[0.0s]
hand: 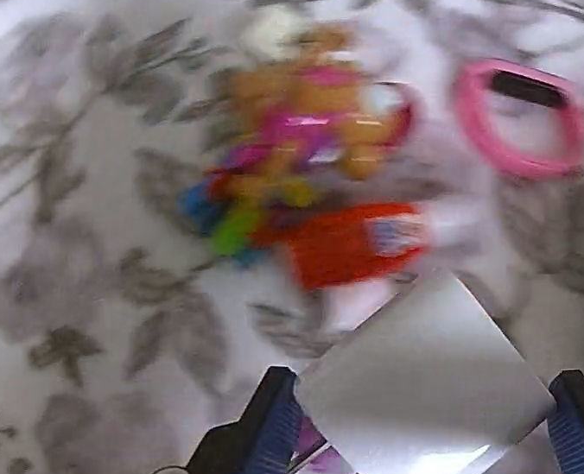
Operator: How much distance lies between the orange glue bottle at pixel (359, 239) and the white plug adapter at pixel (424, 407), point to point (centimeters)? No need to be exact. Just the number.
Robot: 10
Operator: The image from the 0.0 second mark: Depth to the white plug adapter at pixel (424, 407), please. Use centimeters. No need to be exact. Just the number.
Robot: 10
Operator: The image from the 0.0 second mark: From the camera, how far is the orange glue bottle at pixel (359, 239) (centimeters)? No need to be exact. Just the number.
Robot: 19
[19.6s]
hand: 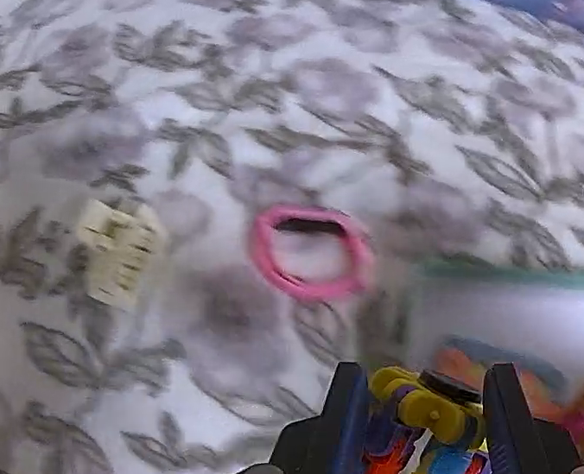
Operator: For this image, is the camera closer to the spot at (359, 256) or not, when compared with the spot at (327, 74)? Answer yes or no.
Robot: Yes.
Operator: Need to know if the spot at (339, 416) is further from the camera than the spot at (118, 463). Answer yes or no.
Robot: No.
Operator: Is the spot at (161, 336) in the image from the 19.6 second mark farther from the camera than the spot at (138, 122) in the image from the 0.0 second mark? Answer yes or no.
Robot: Yes.
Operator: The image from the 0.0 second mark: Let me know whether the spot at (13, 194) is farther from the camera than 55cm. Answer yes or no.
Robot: No.
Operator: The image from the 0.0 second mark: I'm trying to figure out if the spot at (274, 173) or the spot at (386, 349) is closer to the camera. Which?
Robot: spot at (386, 349)
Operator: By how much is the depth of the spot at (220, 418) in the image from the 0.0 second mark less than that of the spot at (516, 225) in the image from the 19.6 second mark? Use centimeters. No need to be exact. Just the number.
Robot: 11
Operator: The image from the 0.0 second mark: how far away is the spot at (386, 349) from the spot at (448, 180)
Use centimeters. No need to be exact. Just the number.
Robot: 13
